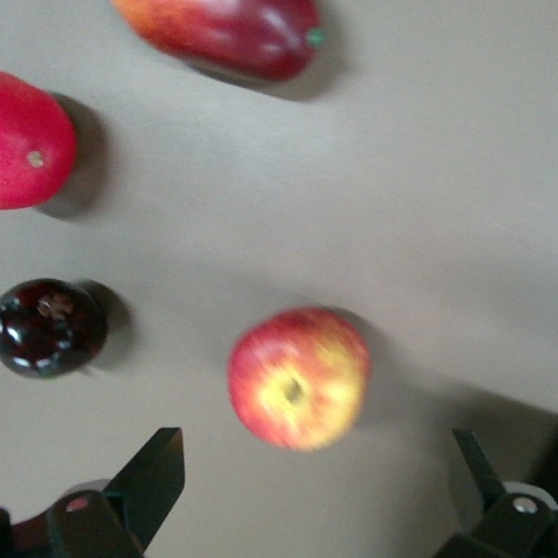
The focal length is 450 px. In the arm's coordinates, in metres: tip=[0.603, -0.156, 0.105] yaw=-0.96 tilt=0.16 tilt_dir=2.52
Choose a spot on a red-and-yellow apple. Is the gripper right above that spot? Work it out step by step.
Red-and-yellow apple: pixel (299, 378)
Where the gripper would land: (339, 398)
Gap right in the image ≈ -0.020 m
Gap up in the image ≈ 0.010 m
Image right, in the arm's axes = (cos(yaw), sin(yaw)) = (cos(-0.96), sin(-0.96)) = (0.574, -0.819)
Image up, in the arm's axes = (-sin(yaw), cos(yaw)) = (0.819, 0.574)
Move = gap right × image right + gap up × image up = -0.020 × (0.574, -0.819) + 0.010 × (0.819, 0.574) = (-0.003, 0.022) m
New position = tip + move = (0.603, -0.156) + (-0.003, 0.022) = (0.600, -0.134) m
Length of the move = √((-0.003)² + 0.022²) = 0.022 m
Lined up (within 0.02 m)? 0.022 ≥ 0.02, so no
